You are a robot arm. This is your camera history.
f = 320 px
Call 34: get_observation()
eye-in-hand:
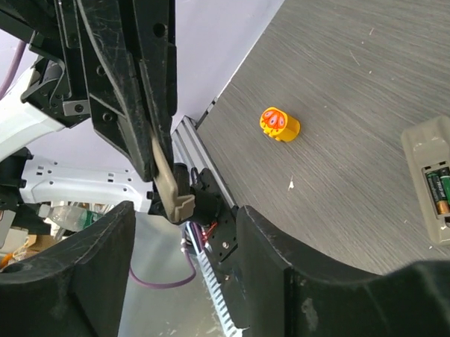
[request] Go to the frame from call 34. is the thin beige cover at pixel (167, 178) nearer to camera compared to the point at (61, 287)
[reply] no
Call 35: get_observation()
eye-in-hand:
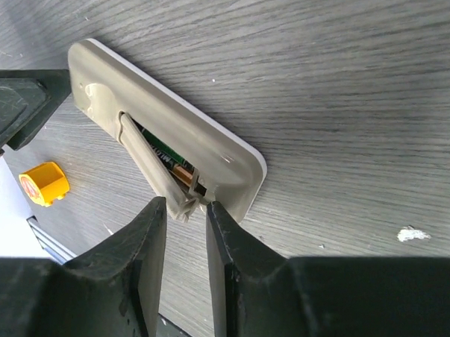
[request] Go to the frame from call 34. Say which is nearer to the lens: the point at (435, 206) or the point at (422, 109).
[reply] Depth-wise, of the point at (435, 206) and the point at (422, 109), the nearer is the point at (435, 206).
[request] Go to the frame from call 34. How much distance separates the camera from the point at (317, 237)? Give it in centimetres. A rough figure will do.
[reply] Along the camera's viewing axis, the point at (317, 237) is 44 centimetres out.
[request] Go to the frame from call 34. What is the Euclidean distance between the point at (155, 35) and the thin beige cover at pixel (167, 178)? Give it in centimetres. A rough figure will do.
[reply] A string stretched from the point at (155, 35) to the thin beige cover at pixel (167, 178) would measure 8 centimetres.
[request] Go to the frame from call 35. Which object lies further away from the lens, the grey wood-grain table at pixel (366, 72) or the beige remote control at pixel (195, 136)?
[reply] Measured from the camera, the farther of the grey wood-grain table at pixel (366, 72) and the beige remote control at pixel (195, 136) is the beige remote control.
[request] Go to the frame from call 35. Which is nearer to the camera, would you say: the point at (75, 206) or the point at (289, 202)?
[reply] The nearer to the camera, of the point at (75, 206) and the point at (289, 202), is the point at (289, 202).
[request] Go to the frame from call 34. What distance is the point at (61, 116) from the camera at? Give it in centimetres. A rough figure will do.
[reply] The z-distance from the camera to the point at (61, 116) is 32 centimetres.
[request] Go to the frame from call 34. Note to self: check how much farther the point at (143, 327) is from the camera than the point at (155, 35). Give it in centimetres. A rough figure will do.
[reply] Relative to the camera, the point at (143, 327) is deeper than the point at (155, 35) by 50 centimetres.
